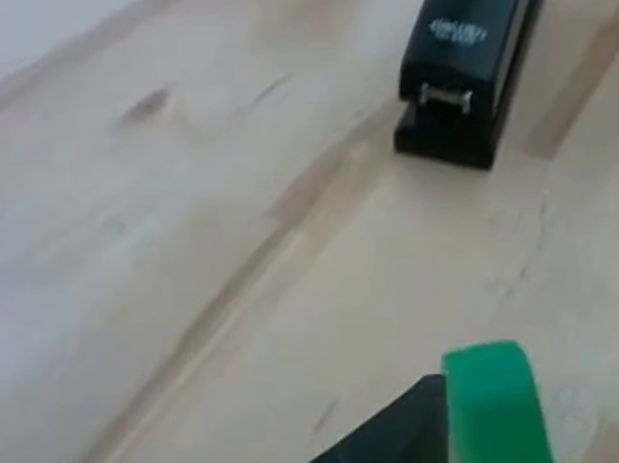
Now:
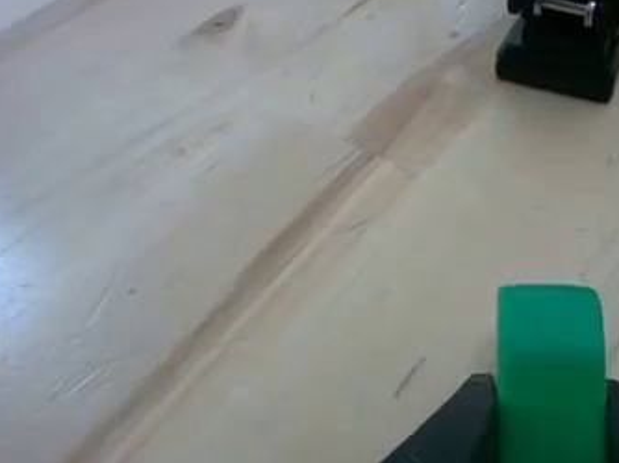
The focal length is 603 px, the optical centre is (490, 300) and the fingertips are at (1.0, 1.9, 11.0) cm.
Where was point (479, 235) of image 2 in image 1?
[383, 292]
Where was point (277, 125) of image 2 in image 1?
[205, 202]
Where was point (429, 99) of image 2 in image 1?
[337, 173]
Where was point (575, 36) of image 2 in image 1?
[457, 119]
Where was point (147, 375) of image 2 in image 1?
[104, 426]
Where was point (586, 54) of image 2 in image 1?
[472, 128]
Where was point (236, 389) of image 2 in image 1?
[181, 433]
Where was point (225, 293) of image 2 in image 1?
[166, 356]
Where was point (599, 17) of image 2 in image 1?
[474, 106]
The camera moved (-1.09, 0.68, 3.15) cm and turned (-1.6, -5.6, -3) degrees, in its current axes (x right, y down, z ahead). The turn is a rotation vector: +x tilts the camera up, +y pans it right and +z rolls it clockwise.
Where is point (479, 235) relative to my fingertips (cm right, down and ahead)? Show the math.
Same point in image 1: (383, 292)
Lens distortion: small
Without the rotation = (383, 292) rotated by (1.6, 5.6, 3) degrees = (444, 271)
Disparity in y = 271 − 235 = 36 px
Pixels from centre = 271 − 300 = -29 px
Depth = (focal length × move down − pixels from centre × move ahead) ÷ disparity = (603 × 0.68 − (-29) × 3.15) ÷ 36 = (410.04 − (-91.35)) ÷ 36 = 501.39 ÷ 36 = 13.9 cm
Right of the camera = (x − centre x) × depth ÷ focal length = (479 − 490) × 13.9 ÷ 603 = -0.3 cm
Down from the camera = (y − centre y) × depth ÷ focal length = (235 − 300) × 13.9 ÷ 603 = -1.5 cm
Offset = (right, down, depth) − fingertips = (-0.3, -1.5, 13.9) − (1.0, 1.9, 11.0) = (-1.3, -3.4, 2.9) cm
Is that point where the fingertips would close? no
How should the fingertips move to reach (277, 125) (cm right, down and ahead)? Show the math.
Same point in image 1: (205, 202)
Lens distortion: small
Without the rotation = (205, 202) rotated by (1.6, 5.6, 3) degrees = (279, 176)
Disparity in y = 176 − 125 = 51 px
Pixels from centre = 176 − 300 = -124 px
Depth = (focal length × move down − pixels from centre × move ahead) ÷ disparity = (603 × 0.68 − (-124) × 3.15) ÷ 51 = (410.04 − (-390.6)) ÷ 51 = 800.64 ÷ 51 = 15.7 cm
Right of the camera = (x − centre x) × depth ÷ focal length = (277 − 490) × 15.7 ÷ 603 = -5.5 cm
Down from the camera = (y − centre y) × depth ÷ focal length = (125 − 300) × 15.7 ÷ 603 = -4.6 cm
Offset = (right, down, depth) − fingertips = (-5.5, -4.6, 15.7) − (1.0, 1.9, 11.0) = (-6.5, -6.5, 4.7) cm
Is that point where the fingertips would close? no
